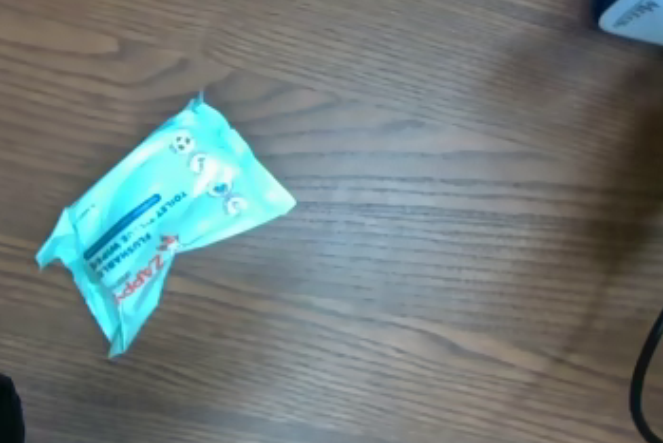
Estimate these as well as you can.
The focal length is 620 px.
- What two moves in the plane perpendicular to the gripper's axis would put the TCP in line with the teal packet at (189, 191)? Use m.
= 0.076 left and 0.072 down
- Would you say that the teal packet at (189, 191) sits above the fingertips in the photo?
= yes
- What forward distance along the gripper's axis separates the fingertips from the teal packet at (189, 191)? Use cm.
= 22.4
